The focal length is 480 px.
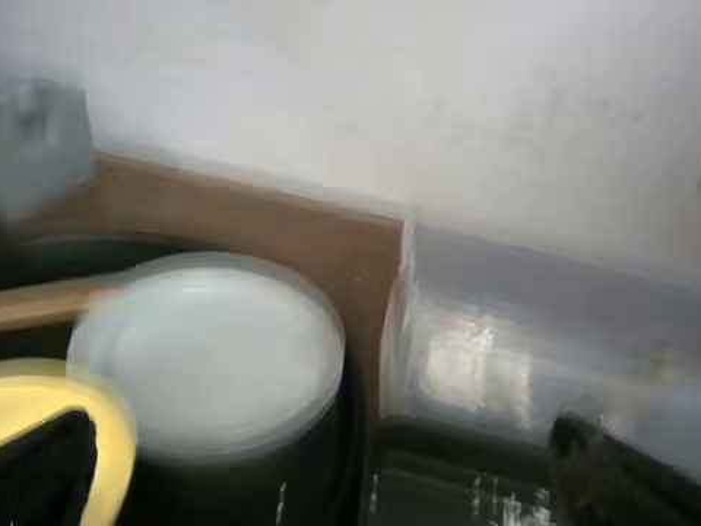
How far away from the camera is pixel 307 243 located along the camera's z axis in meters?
0.534

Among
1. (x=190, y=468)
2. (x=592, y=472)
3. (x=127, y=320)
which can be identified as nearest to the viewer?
(x=592, y=472)

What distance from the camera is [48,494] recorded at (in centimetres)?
7.7

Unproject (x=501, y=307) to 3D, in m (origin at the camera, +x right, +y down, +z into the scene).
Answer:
(0.138, 0.041, 0.446)

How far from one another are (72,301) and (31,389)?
13.8 cm

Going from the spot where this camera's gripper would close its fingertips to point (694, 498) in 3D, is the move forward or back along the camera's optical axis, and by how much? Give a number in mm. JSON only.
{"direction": "back", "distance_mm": 30}

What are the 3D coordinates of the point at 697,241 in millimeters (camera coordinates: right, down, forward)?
(427, -26, 610)

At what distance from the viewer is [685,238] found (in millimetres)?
610

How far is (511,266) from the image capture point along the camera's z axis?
0.584 metres

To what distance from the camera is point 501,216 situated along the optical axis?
2.043 ft

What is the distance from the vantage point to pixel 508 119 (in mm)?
565

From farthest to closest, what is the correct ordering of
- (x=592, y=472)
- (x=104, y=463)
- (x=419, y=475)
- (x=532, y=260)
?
(x=532, y=260) → (x=419, y=475) → (x=104, y=463) → (x=592, y=472)

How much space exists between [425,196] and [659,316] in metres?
0.287

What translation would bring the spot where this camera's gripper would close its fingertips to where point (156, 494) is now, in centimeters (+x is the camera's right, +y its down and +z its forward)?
(-9.8, 9.0, 15.3)

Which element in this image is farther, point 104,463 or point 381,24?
point 381,24

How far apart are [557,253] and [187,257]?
469mm

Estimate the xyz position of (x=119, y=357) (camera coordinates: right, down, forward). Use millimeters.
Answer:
(-163, 66, 323)

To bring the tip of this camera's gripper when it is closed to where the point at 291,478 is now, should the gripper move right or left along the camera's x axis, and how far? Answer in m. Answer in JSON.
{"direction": "left", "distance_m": 0.028}

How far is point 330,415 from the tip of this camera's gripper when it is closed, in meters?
0.220

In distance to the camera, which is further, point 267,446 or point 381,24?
point 381,24

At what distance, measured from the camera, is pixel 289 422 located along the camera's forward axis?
0.977 ft

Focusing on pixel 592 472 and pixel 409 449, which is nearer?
pixel 592 472

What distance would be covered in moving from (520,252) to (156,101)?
1.683ft

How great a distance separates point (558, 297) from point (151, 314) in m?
0.352

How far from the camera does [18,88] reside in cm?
54.1

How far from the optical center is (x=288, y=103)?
1.918 ft
